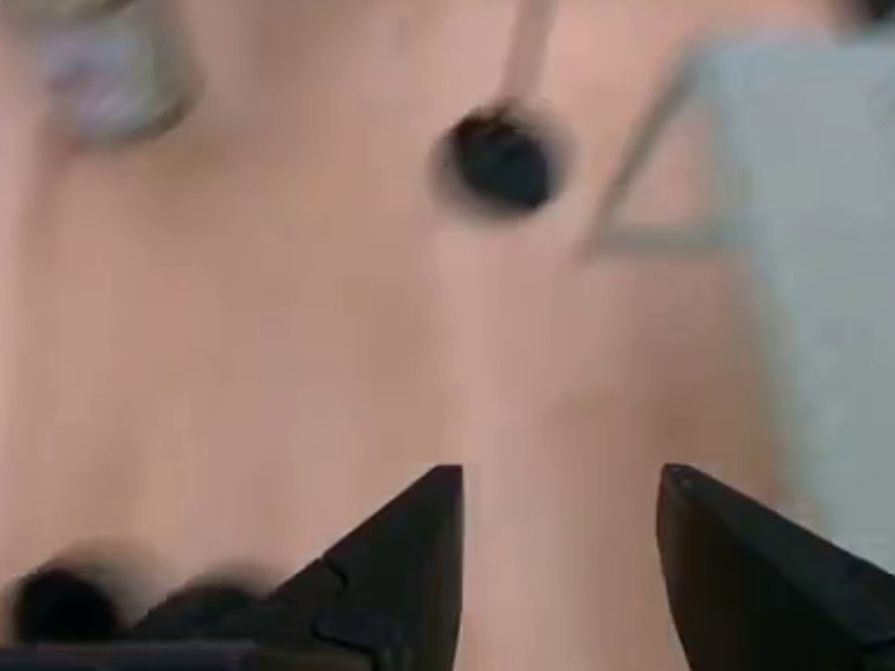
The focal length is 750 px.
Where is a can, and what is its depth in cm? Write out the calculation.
Pixel: (82, 3)
Edge pixels: (32, 52), (168, 17)
Size in pixels = √((168 - 32)² + (52 - 17)²) = 140 px
Real size ≈ 6.1 cm
Distance = focal length · real size / size in pixels = 750 · 6.1 / 140 = 32.7 cm
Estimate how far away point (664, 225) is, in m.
0.403
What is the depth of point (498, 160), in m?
0.394
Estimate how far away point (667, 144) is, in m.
0.425
